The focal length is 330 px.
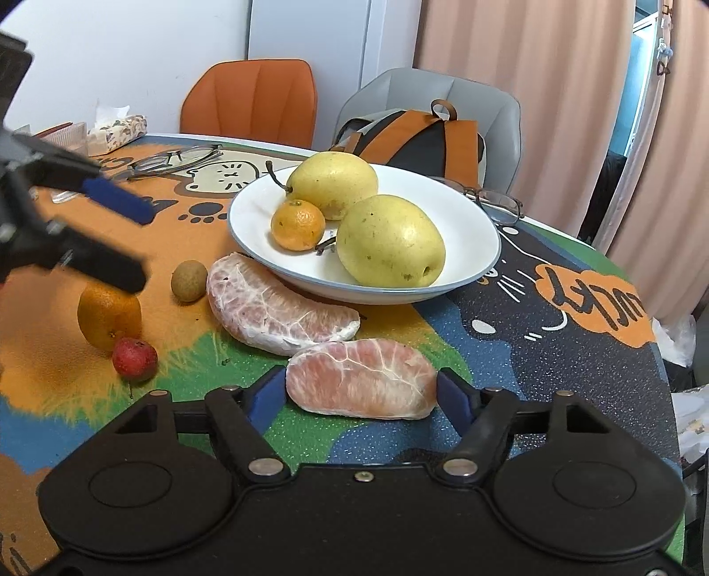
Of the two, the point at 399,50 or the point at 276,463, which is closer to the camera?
the point at 276,463

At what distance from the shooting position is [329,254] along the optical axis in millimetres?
247

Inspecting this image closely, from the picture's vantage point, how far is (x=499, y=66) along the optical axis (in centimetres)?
104.9

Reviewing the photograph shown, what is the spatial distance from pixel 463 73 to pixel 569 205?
735 mm

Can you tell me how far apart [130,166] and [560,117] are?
144.0 cm

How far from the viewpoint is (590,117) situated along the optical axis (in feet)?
3.205

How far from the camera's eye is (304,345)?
168 mm

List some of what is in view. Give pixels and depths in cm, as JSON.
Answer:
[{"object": "small orange", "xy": [298, 225], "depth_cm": 22.6}, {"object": "red fruit", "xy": [134, 358], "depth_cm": 13.6}, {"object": "orange backpack", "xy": [426, 142], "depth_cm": 64.1}, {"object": "tissue box", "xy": [116, 131], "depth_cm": 46.4}, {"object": "white plate", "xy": [470, 213], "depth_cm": 27.1}]

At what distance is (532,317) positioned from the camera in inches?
9.01

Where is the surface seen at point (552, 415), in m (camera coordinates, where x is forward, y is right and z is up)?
(0.073, 0.050, -0.032)

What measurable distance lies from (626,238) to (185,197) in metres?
1.639

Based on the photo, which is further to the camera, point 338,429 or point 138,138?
point 138,138

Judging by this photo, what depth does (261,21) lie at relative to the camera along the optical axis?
863mm

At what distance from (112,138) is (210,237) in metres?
0.487

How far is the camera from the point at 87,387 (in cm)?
13.5

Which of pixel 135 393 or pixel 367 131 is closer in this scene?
pixel 135 393

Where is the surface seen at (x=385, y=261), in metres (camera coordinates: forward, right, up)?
(0.178, 0.012, 0.017)

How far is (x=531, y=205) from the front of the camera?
51.30 inches
